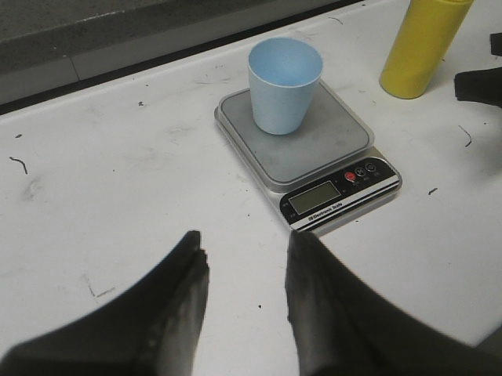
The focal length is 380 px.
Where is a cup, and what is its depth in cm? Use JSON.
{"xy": [285, 66], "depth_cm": 42.1}
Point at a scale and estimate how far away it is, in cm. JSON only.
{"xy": [323, 175], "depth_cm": 42.2}
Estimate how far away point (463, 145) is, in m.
0.489
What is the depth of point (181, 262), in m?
0.099
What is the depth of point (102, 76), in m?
0.548
